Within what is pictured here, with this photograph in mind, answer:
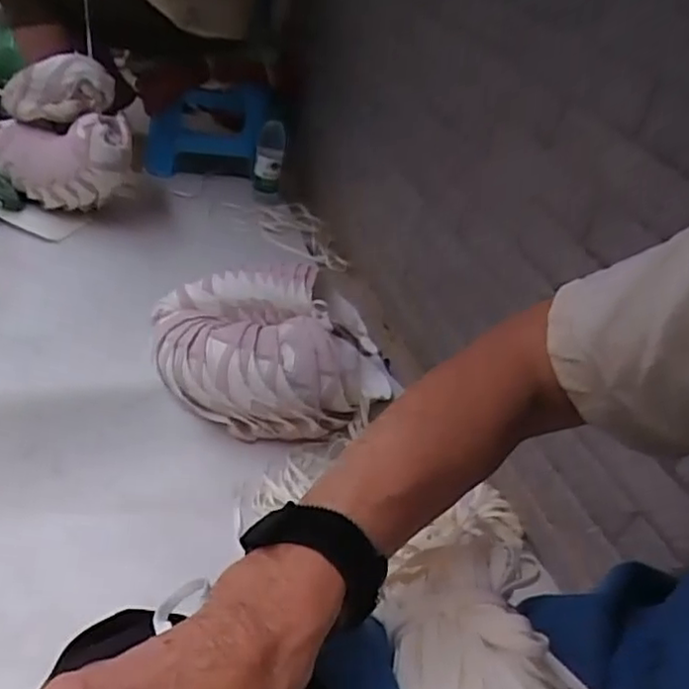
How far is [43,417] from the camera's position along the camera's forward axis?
0.903m

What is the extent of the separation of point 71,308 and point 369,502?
1310 mm

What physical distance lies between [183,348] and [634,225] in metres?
0.628

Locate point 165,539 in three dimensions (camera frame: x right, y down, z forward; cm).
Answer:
(-23.4, 25.4, 85.8)

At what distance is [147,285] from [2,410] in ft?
2.117

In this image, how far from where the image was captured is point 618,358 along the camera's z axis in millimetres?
300

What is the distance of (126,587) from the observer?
799 millimetres

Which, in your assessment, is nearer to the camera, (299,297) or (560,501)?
(560,501)

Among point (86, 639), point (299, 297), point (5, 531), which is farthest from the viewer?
point (299, 297)

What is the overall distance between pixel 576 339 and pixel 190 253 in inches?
51.93

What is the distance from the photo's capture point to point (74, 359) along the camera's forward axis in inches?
49.62

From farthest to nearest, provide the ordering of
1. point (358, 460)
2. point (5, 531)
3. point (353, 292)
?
point (353, 292) > point (5, 531) > point (358, 460)

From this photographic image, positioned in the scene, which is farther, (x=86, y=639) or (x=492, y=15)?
(x=492, y=15)

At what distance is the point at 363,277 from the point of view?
138.6 centimetres

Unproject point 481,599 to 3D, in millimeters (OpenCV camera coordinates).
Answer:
(72, 133, 343)

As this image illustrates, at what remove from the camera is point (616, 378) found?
304mm

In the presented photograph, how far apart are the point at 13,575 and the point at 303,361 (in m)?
0.446

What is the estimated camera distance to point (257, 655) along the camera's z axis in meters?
0.237

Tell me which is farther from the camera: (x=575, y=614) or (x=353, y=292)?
(x=353, y=292)

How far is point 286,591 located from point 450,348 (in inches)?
36.04

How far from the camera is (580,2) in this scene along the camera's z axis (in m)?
0.917

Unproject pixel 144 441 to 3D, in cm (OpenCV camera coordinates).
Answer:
(-28.9, 13.9, 94.5)

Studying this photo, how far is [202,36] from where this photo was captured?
5.004ft
